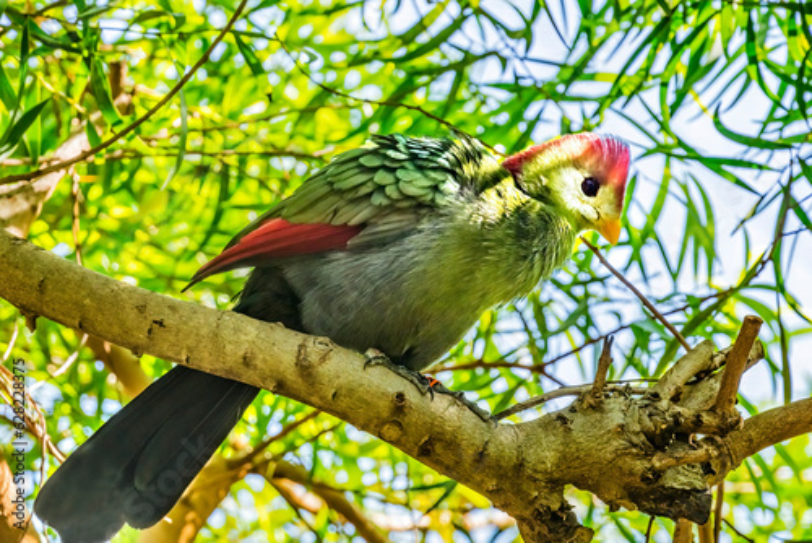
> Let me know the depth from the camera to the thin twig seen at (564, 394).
33.4 inches
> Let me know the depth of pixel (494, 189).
37.3 inches
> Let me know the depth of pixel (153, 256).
44.7 inches
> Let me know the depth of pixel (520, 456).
31.4 inches
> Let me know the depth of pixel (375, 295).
35.0 inches
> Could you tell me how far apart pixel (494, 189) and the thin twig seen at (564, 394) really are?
6.9 inches
